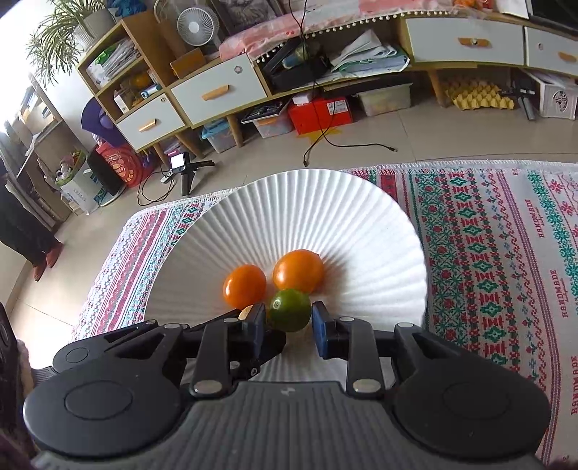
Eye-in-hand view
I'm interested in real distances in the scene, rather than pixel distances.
distance point <248, 26> to point <152, 89> = 49.2 centimeters
range point <184, 206> to point <190, 141> = 94.6 centimeters
spatial distance point <414, 334> to point <158, 45> = 125.5 centimeters
